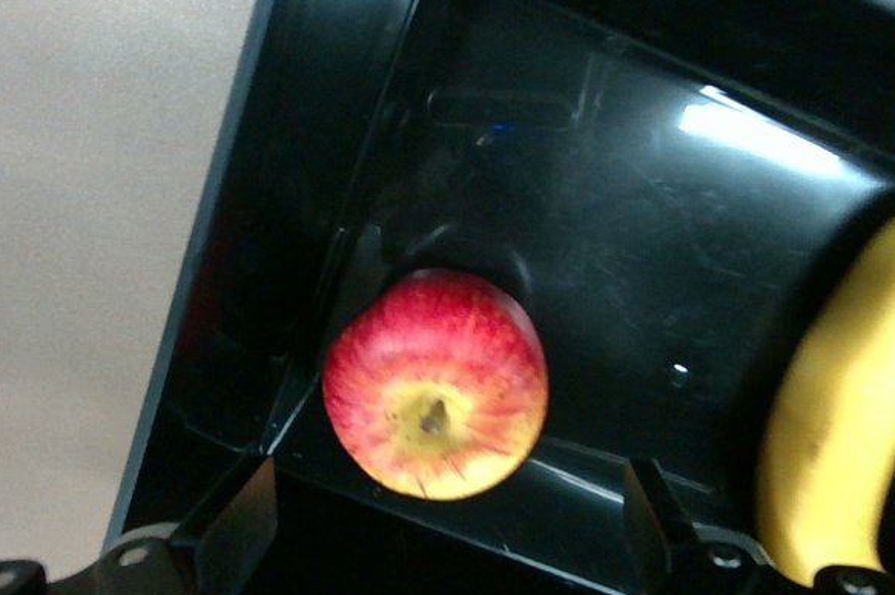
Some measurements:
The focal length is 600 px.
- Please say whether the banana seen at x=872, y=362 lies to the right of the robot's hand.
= Yes
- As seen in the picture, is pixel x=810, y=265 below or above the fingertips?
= Above
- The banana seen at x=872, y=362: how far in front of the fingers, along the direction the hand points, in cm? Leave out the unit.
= 3.8
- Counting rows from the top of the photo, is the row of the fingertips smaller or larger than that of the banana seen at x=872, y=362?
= Larger
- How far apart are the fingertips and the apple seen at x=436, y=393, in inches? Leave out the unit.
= 1.1
